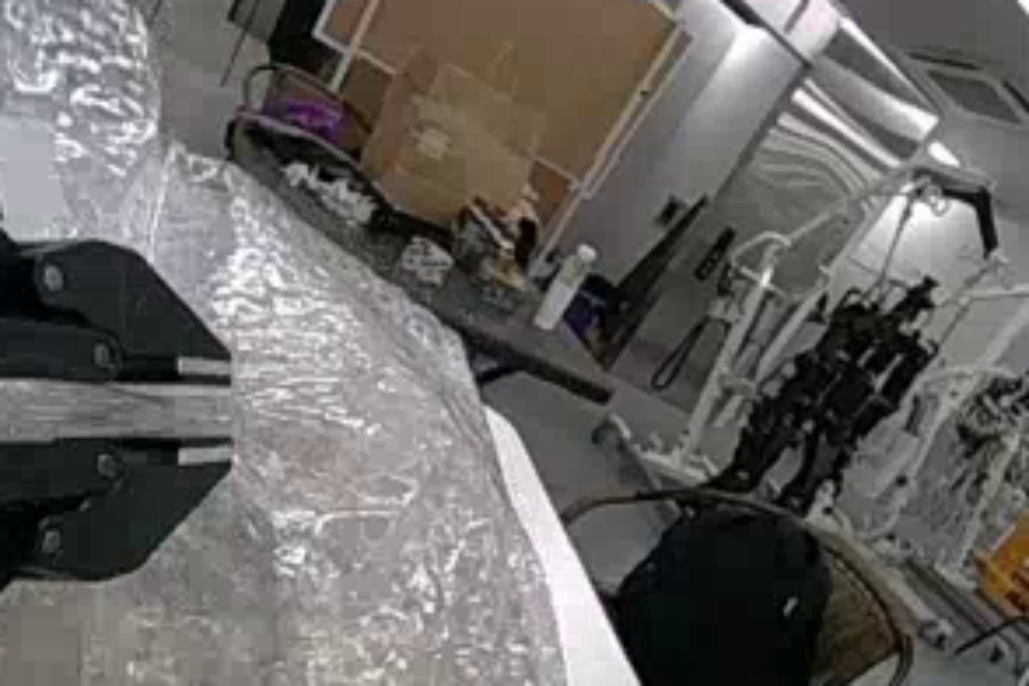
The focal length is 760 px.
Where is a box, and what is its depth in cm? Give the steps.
Pixel: (456, 138)
Edges: (380, 116), (527, 181)
Apparent size = sqrt((527 - 380)^2 + (181 - 116)^2) = 161 px
Real size ≈ 37.7 cm
Distance from the camera = focal length * real size / apparent size = 760 * 37.7 / 161 = 178.0 cm
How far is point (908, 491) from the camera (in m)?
4.566
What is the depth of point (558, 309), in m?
1.618
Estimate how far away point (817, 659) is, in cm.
129.1
